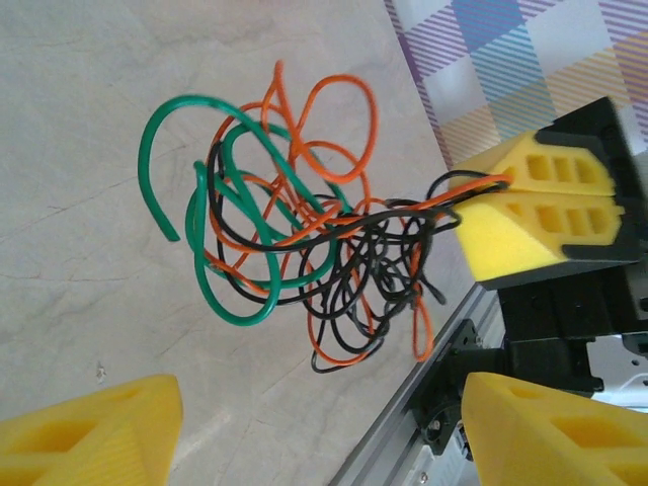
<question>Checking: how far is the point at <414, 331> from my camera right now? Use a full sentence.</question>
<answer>Looking through the camera, the point at <414, 331> is about 18 in away.</answer>
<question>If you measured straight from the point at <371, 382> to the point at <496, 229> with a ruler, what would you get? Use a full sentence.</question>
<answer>The 3D distance between the point at <371, 382> and the point at <496, 229> comes to 11 in.</answer>
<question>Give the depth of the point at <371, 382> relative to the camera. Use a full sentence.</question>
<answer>The depth of the point at <371, 382> is 15 in.</answer>
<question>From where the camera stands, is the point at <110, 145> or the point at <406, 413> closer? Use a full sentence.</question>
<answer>Comparing the point at <110, 145> and the point at <406, 413>, the smaller distance from the camera belongs to the point at <110, 145>.</answer>
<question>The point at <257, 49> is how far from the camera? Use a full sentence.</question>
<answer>The camera sees the point at <257, 49> at a depth of 15 in.</answer>
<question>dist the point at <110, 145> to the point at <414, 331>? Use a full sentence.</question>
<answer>The segment joining the point at <110, 145> and the point at <414, 331> has a length of 14 in.</answer>
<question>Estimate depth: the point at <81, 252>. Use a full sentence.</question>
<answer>The point at <81, 252> sits 9 in from the camera.</answer>
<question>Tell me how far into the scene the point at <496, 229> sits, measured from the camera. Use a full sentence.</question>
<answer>Measured from the camera, the point at <496, 229> is 5 in away.</answer>
